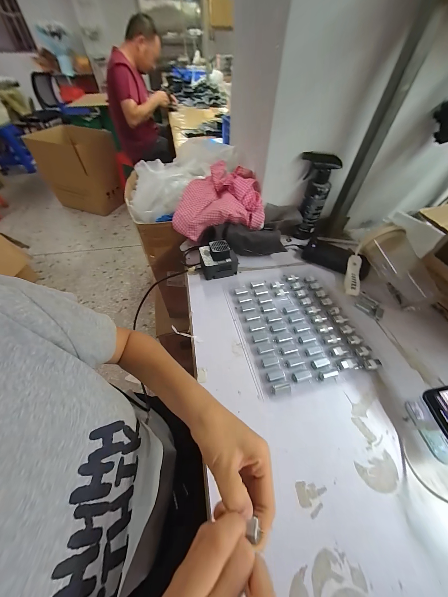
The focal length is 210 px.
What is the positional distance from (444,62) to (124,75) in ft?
5.847

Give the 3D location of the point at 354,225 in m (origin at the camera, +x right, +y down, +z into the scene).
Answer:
(0.418, -0.233, 0.666)

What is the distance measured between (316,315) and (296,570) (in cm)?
34.0

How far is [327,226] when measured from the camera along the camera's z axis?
595 millimetres

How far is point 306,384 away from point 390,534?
0.175m

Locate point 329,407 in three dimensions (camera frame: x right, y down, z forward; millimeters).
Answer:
(163, 168, 321)

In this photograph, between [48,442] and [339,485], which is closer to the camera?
[48,442]

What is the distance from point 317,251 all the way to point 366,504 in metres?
0.476

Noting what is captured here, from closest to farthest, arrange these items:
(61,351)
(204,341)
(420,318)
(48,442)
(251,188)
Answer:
(48,442) → (61,351) → (204,341) → (420,318) → (251,188)

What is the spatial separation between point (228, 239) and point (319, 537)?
0.502 meters

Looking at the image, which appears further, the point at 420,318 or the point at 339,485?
the point at 420,318

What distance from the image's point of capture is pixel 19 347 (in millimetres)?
177

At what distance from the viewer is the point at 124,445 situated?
229mm

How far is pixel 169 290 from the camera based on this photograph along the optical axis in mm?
714

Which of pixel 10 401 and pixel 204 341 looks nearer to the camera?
pixel 10 401

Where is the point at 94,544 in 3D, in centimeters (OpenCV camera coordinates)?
(-11.0, 20.9, 17.7)

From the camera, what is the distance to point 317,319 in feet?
1.362

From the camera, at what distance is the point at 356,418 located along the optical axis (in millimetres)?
314

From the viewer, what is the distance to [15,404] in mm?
159

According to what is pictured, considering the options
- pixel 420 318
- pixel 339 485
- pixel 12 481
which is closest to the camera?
pixel 12 481

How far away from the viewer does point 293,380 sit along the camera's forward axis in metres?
0.343

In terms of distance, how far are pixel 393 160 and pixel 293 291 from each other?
43.5cm

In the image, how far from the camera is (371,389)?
0.341 meters
